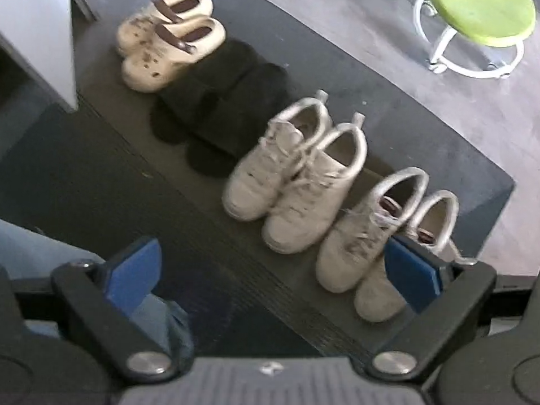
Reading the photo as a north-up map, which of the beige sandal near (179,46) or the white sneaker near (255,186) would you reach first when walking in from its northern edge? the beige sandal
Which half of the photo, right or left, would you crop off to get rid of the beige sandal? left
